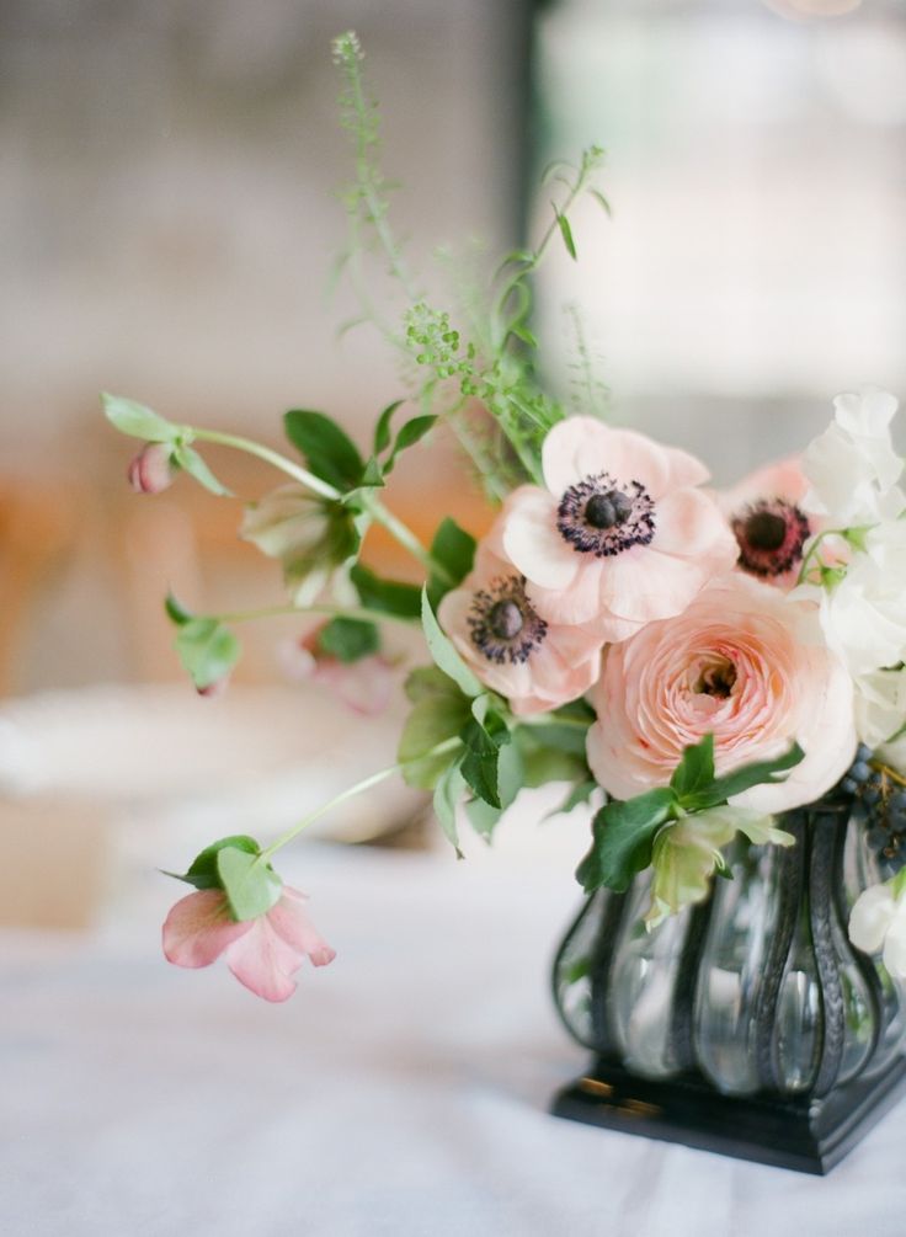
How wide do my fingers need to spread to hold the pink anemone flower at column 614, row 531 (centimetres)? 6.4
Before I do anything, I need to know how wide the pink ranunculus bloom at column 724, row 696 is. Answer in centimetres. 7.0
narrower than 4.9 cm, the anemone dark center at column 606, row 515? yes
